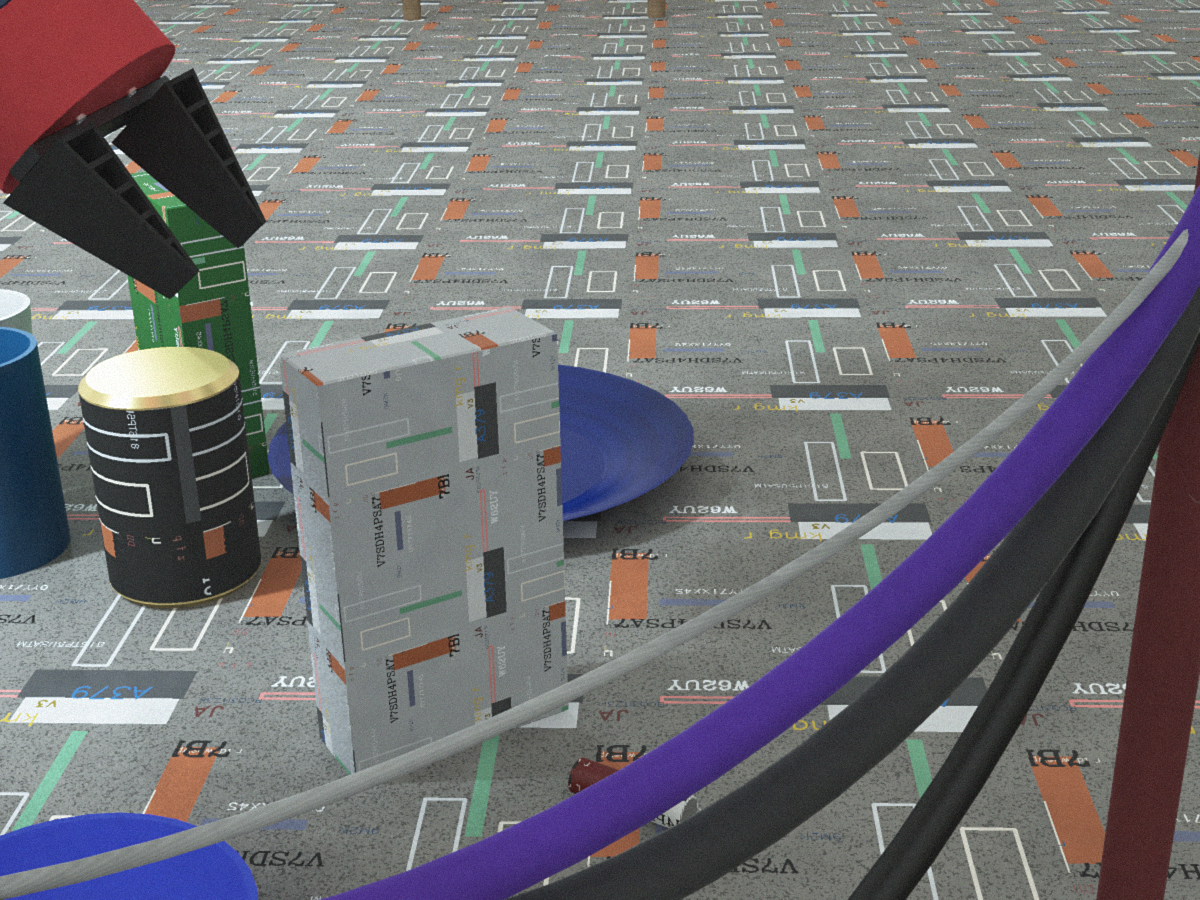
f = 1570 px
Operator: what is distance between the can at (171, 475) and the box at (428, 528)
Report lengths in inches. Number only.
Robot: 7.2
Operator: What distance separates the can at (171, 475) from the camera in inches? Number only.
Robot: 28.6
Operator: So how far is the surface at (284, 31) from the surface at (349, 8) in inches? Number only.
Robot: 9.2
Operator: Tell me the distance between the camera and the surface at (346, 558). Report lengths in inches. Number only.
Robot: 23.1
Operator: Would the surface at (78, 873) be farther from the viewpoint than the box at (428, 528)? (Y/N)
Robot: N
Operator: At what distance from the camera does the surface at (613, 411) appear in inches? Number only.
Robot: 37.1
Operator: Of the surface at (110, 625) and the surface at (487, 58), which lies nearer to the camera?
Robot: surface at (110, 625)
